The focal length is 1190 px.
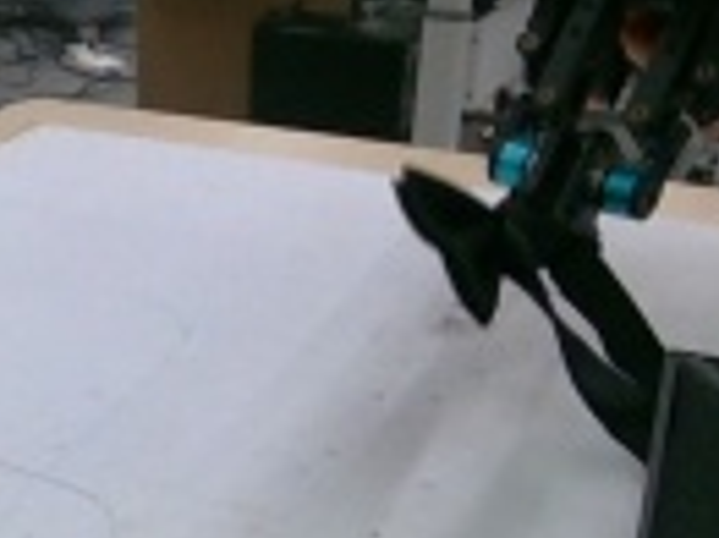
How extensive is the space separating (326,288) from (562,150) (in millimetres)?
133

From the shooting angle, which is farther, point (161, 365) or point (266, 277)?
point (266, 277)

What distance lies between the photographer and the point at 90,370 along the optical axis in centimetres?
42.8

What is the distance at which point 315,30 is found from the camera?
2.280 m

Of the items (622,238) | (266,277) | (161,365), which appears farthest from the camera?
(622,238)

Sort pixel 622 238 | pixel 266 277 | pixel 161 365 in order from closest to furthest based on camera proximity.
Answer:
pixel 161 365, pixel 266 277, pixel 622 238

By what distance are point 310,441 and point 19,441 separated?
0.096 m

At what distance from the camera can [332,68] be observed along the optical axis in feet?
7.494

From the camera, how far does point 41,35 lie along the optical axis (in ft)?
11.426

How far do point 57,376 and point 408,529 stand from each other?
0.145m

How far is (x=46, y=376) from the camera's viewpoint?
16.61 inches

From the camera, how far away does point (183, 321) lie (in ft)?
1.548

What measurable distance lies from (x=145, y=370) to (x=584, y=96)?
0.583 feet

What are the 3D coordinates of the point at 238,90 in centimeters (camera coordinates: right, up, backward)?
(-24.1, 34.7, -235.3)

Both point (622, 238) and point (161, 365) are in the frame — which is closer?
point (161, 365)

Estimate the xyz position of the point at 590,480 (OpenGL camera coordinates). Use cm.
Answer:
(6.9, -6.7, -39.1)

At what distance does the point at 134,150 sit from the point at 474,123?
1.846 meters

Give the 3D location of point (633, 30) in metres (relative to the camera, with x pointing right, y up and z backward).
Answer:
(0.090, 0.081, -0.445)

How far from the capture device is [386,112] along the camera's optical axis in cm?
228.0

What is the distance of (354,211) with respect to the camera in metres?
0.595

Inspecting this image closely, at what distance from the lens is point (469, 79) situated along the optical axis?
2.257 meters

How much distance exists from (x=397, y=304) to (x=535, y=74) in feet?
0.377
